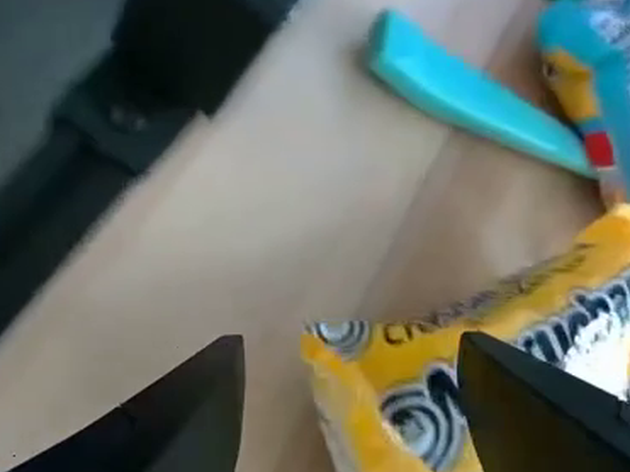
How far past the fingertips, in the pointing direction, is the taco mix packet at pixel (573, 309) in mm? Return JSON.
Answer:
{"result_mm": 32}
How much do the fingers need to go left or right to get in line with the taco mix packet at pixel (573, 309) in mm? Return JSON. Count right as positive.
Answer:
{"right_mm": 56}
